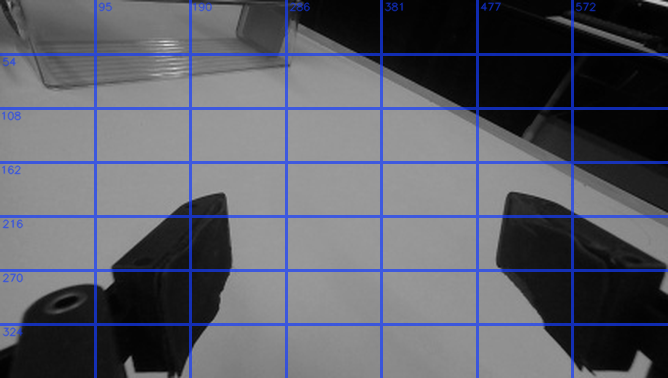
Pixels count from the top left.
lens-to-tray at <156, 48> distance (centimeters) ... 31.5
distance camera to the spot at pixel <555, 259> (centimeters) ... 7.6
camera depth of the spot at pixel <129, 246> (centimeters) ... 17.8
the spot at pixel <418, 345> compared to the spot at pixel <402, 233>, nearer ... spot at pixel <418, 345>
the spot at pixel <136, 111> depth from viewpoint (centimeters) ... 27.4
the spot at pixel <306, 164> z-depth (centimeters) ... 27.4
